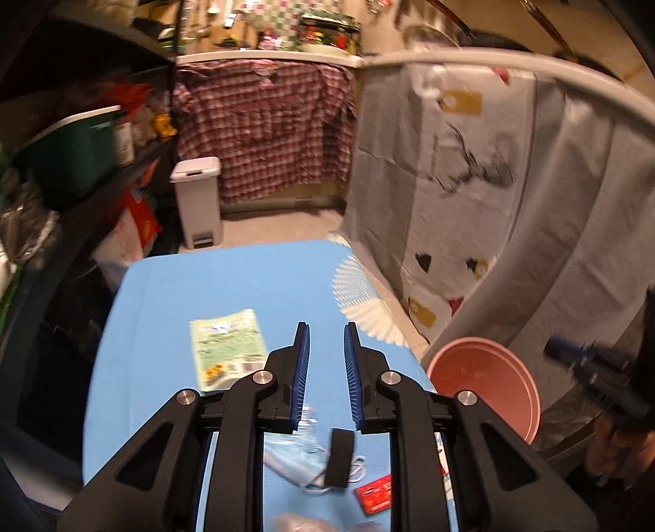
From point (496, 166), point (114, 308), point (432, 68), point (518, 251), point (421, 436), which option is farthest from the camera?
point (432, 68)

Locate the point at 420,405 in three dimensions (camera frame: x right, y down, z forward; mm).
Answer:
(27, 41, 63)

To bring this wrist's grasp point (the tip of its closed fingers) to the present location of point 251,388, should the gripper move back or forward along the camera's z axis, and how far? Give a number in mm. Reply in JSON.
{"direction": "back", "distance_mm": 61}

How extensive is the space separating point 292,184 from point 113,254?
35.19 inches

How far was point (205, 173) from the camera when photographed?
797 mm

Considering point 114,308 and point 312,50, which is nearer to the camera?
point 114,308

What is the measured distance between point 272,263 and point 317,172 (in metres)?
0.823

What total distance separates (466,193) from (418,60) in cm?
46.4

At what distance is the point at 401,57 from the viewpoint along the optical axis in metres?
0.605

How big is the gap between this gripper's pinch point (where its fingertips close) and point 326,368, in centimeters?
20.0

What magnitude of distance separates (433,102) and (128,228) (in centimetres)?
86.1

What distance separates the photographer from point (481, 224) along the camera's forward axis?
498mm

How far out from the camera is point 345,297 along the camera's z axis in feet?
1.363

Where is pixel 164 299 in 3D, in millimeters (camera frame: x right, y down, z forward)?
(-270, 54, 350)

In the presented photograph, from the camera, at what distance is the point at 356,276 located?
0.462 metres

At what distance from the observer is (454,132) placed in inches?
18.53

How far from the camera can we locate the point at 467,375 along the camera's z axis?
17.17 inches

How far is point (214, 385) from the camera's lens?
0.821 feet

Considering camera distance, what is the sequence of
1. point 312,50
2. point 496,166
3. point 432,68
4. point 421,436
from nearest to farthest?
1. point 421,436
2. point 496,166
3. point 432,68
4. point 312,50

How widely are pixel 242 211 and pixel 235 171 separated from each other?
0.271 meters

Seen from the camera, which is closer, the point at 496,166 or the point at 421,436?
the point at 421,436

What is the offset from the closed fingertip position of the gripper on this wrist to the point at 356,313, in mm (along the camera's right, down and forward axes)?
(45, 38, 257)

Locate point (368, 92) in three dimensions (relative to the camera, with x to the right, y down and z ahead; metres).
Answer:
(0.171, -0.746, 0.880)

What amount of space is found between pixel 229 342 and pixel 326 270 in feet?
0.738

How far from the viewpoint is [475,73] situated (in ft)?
1.169

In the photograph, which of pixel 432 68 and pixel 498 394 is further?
pixel 432 68

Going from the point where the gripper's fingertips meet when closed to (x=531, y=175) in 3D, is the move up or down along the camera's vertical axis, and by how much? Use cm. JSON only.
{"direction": "up", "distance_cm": 21.7}
